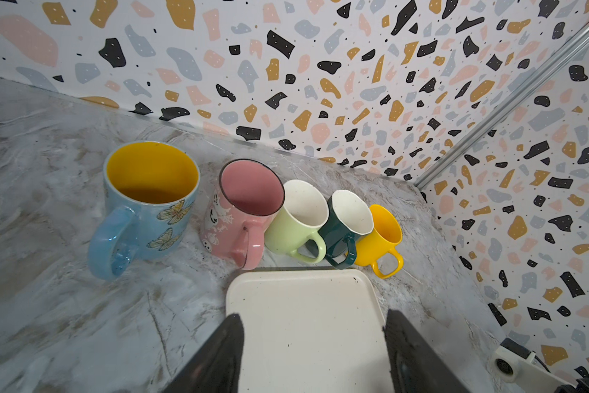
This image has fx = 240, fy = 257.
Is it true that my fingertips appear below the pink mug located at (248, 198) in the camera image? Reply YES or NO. YES.
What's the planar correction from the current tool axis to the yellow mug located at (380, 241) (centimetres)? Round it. It's 12 cm right and 17 cm down.
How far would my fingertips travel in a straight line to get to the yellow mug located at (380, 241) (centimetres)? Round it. Approximately 35 cm.
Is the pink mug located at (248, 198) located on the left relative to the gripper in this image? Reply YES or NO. YES
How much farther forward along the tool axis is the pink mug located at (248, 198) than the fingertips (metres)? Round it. Around 0.26 m forward.
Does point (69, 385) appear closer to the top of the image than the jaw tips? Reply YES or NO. NO.
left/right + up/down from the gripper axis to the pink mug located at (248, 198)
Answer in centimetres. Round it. It's 10 cm left and 8 cm down.
